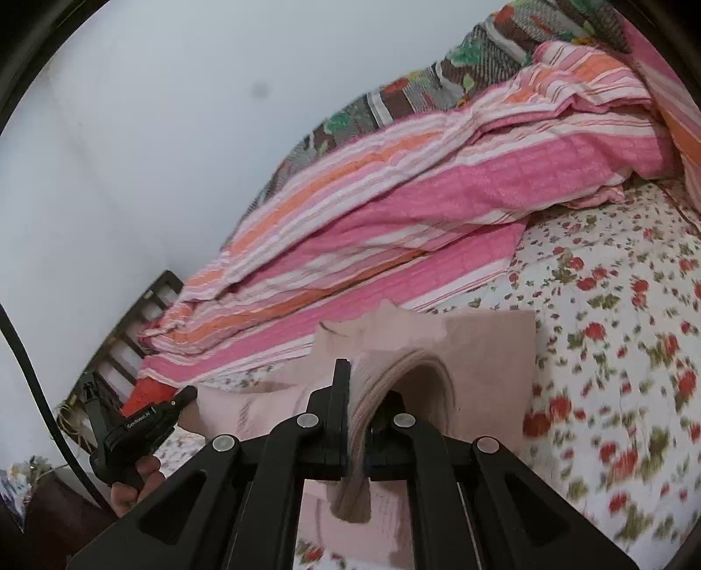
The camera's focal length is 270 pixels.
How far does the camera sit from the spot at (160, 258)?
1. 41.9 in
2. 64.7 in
1
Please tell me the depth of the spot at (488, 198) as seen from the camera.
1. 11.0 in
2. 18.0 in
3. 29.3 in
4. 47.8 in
1
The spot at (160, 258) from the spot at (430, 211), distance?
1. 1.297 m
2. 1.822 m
1
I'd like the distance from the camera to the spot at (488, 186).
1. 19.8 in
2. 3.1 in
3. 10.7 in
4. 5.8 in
3
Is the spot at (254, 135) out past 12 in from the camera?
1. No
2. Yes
2
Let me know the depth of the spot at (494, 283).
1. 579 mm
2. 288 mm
2
